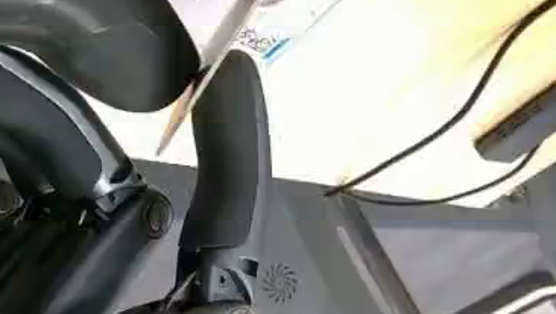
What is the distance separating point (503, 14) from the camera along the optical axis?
34.4 cm

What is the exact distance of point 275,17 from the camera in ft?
0.670

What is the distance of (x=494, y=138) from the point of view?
0.475 m

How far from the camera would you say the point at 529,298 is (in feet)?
20.414

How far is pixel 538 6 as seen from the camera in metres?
0.353

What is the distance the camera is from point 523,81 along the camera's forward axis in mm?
432

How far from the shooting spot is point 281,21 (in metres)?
0.208

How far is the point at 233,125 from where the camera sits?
0.455 feet

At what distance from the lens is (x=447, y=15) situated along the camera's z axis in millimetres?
317
